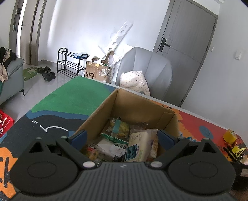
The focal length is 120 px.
Query: What's the z-distance of the open box located at (139, 106) from the camera?
[A] 14 cm
[B] 27 cm
Result: B
Query: Depth of the spotted pillow located at (134, 82) from the viewer?
[A] 50 cm
[B] 91 cm
Result: B
Query: Distance of the pale packet located at (139, 145) from the lens?
[A] 89 cm
[B] 41 cm
[C] 19 cm
Result: C
Query: How much extra distance from the camera does the spot at pixel (31, 88) have compared with the grey chair located at (147, 69)?
[A] 23 cm
[B] 39 cm
[C] 13 cm
[D] 8 cm
Result: B
Query: Depth estimate for the spot at pixel (160, 44), please.
[A] 105 cm
[B] 71 cm
[C] 156 cm
[D] 231 cm
Result: C
Query: i need the depth for the spot at pixel (156, 123)
[A] 27 cm
[B] 18 cm
Result: A
Query: What's the as-the-crow-flies distance from the spotted pillow located at (134, 82) to the grey chair located at (147, 69)?
[A] 8 cm
[B] 13 cm
[C] 32 cm
[D] 20 cm
Result: D
Query: What's the camera depth reading for the spot at pixel (43, 36)?
[A] 177 cm
[B] 109 cm
Result: A
